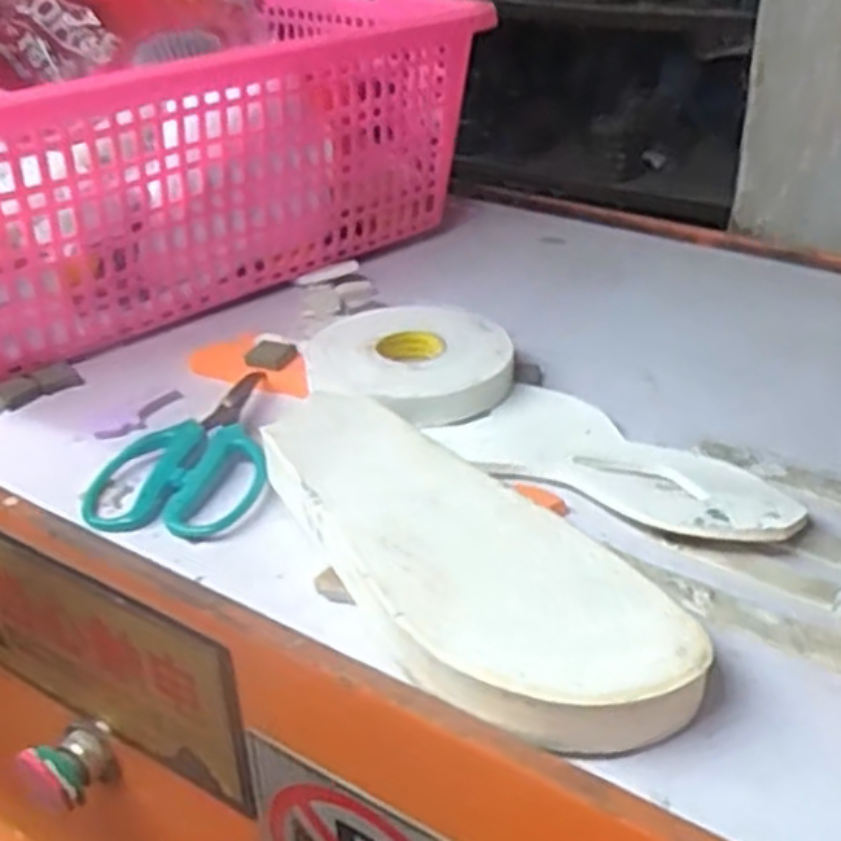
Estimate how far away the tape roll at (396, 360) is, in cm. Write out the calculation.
Edges: (305, 366), (515, 366)
Physical span ~ 12.6 cm
Apparent span = 515 - 305 = 210 px
Focal length ~ 1010 px
Distance = focal length * physical span / apparent span = 1010 * 12.6 / 210 = 60.6 cm
